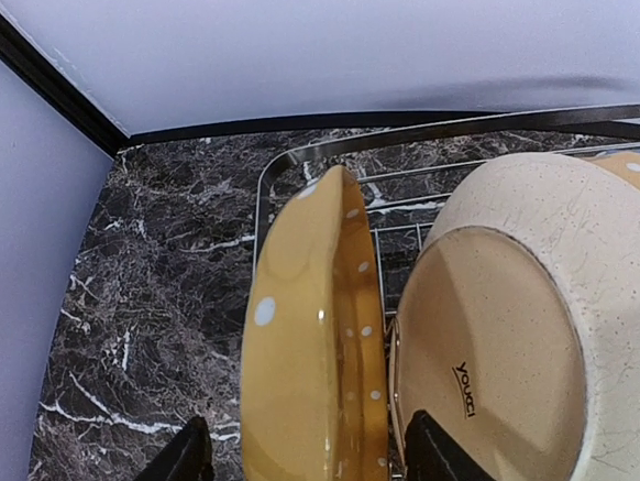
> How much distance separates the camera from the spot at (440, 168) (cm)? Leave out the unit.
30.8
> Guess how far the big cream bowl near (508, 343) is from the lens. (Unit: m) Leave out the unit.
0.121
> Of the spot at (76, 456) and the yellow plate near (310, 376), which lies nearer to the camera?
yellow plate near (310, 376)
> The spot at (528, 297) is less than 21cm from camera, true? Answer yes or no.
Yes
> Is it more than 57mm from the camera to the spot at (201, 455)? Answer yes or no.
Yes
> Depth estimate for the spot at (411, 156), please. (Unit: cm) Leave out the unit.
32.0
